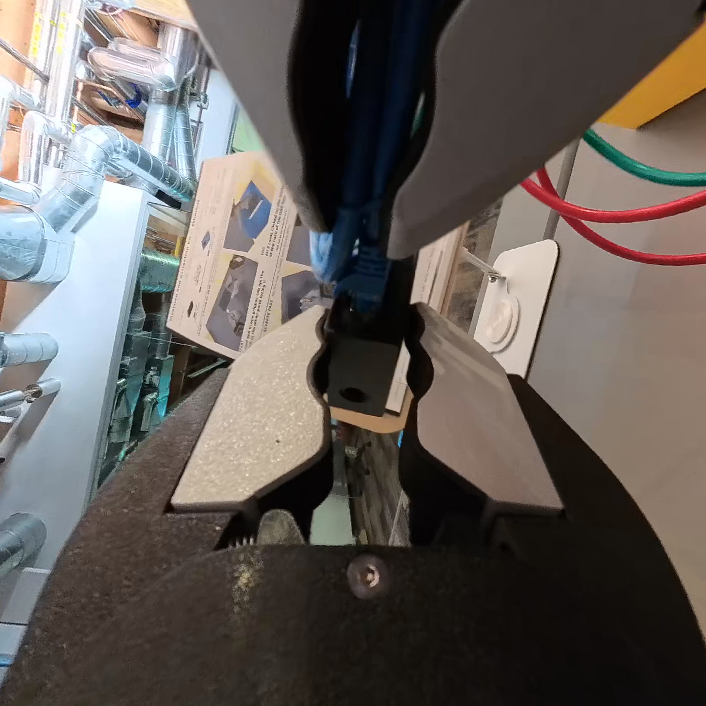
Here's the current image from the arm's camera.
In this image, the depth of the small black switch at pixel x=360, y=370 is roughly 11.5 cm.
The spot at x=61, y=438 is more remote from the camera than the grey bench at pixel x=677, y=411 by 251.0 cm.
The distance between the lens and the spot at x=336, y=689 is 4.3 cm.
Of the spot at x=527, y=374 and the spot at x=213, y=268, the camera is farther from the spot at x=213, y=268.
The depth of the spot at x=83, y=97 is 307.5 cm.
The spot at x=103, y=326 appears at a camera distance of 264.6 cm.
The straight-line distance between the small black switch at pixel x=360, y=370 and the grey bench at pixel x=677, y=411 is 26.2 cm.
Measured from the camera, the spot at x=540, y=421 is 7.8 cm away.
